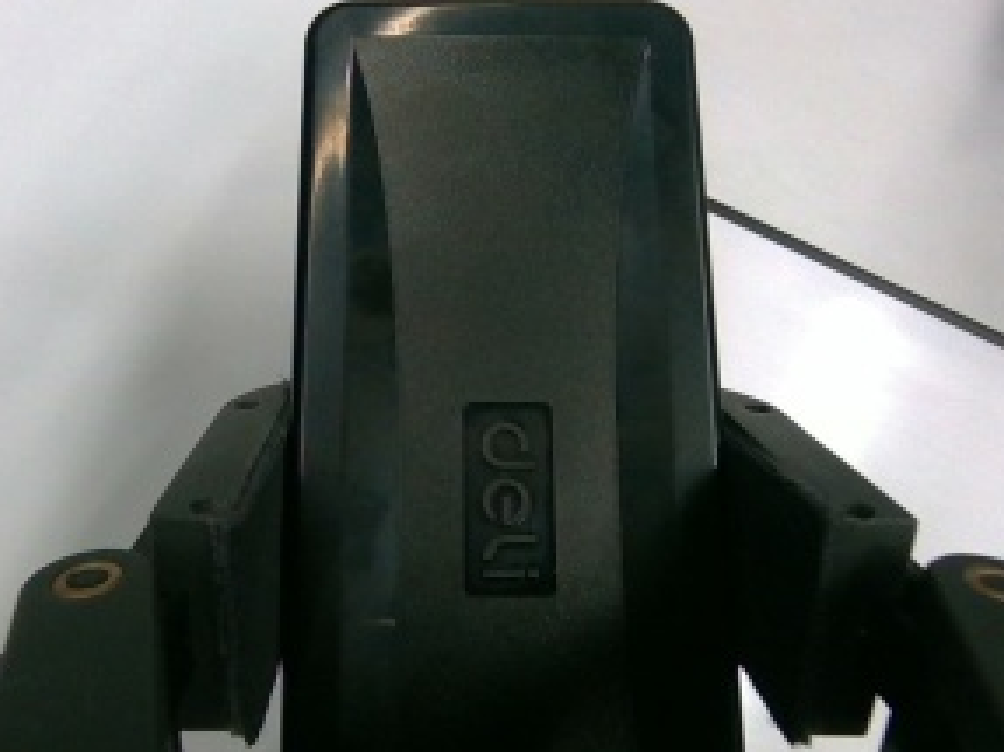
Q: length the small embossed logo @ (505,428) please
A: 19 mm
